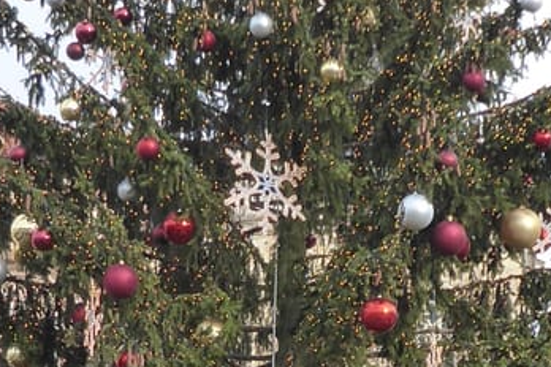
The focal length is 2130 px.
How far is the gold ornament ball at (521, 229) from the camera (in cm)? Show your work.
Edge pixels: (499, 228), (543, 228)
True span ≈ 22.9 cm
Span in pixels = 543 - 499 = 44 px
Depth = focal length × true span / span in pixels = 2130 × 22.9 / 44 = 1108.6 cm
